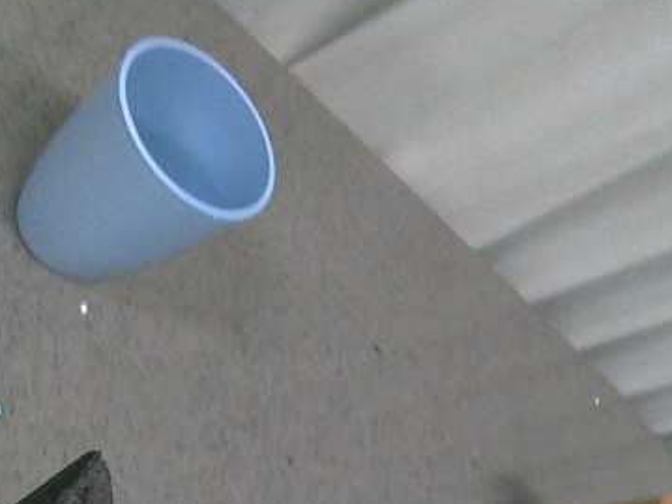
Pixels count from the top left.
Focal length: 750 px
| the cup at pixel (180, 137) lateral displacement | 8.7 cm left |
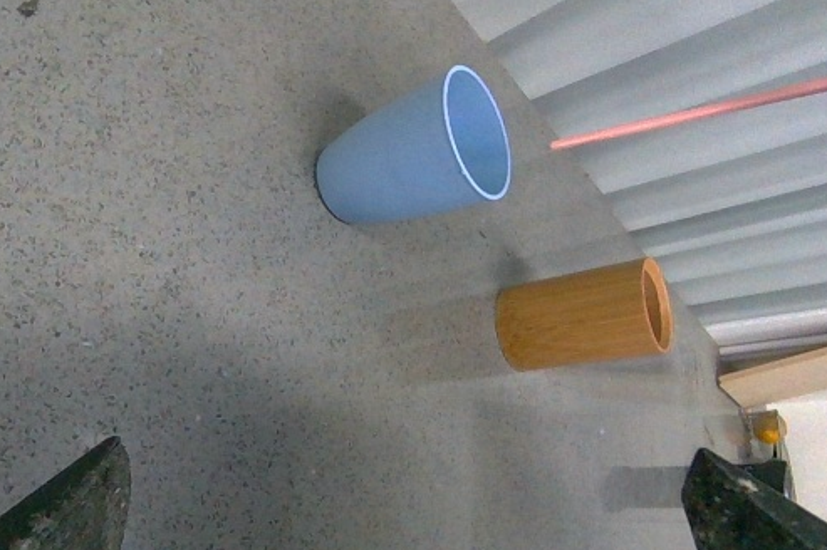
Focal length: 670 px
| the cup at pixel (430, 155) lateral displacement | 3.9 cm right |
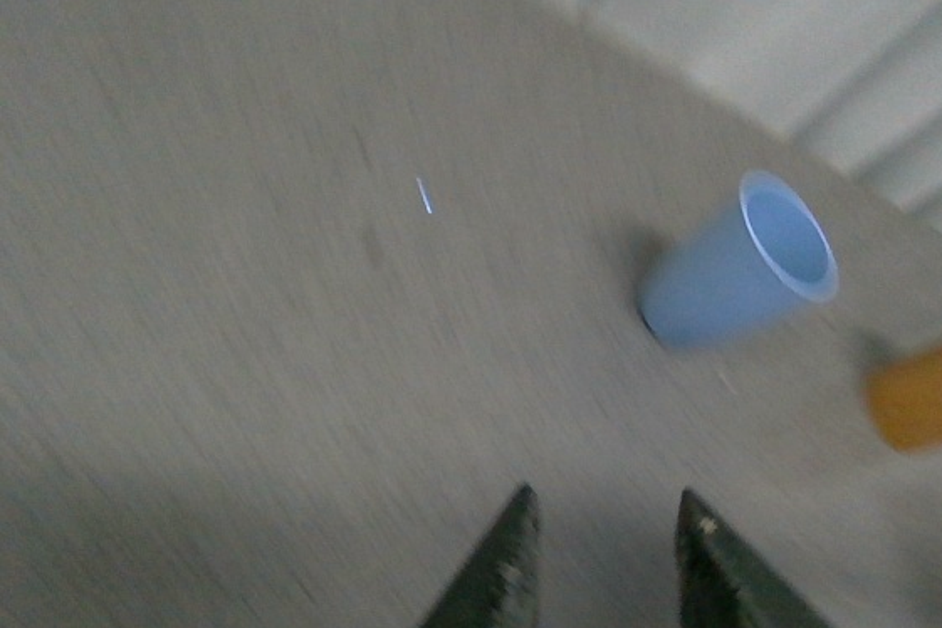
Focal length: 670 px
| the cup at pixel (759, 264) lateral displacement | 11.2 cm right |
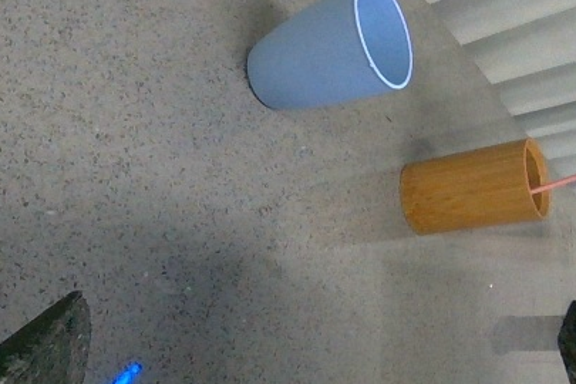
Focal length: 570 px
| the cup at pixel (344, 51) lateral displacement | 3.8 cm right |
